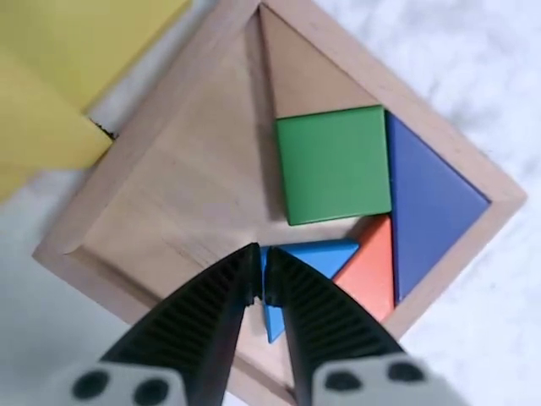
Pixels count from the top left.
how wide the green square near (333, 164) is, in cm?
3.5 centimeters
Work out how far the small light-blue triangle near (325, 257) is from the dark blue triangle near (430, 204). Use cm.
3.9 centimeters
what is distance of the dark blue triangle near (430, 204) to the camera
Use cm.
12.7 centimeters
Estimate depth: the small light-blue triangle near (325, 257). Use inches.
5.1 inches
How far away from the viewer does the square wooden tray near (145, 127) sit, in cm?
12.4 centimeters
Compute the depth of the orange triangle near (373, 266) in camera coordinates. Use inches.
5.1 inches
